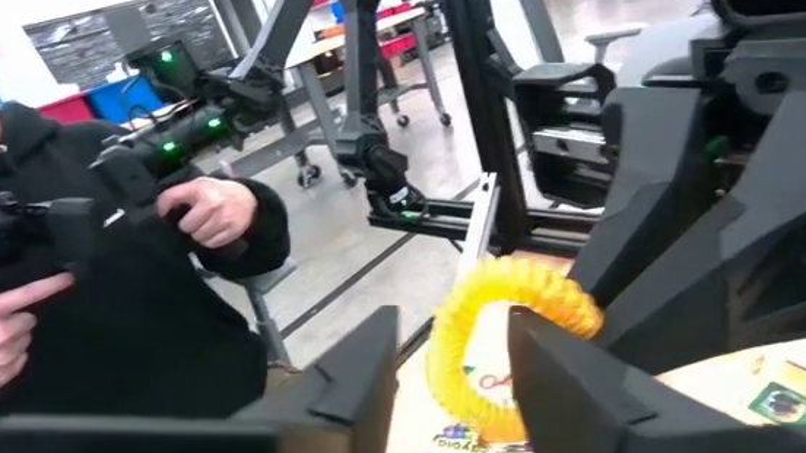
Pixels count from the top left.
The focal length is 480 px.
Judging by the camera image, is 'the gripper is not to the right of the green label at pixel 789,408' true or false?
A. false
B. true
B
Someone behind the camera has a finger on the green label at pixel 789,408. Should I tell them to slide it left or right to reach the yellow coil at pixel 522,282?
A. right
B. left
B
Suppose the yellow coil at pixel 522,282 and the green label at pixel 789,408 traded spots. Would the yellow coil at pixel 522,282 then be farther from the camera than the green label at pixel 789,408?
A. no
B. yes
B
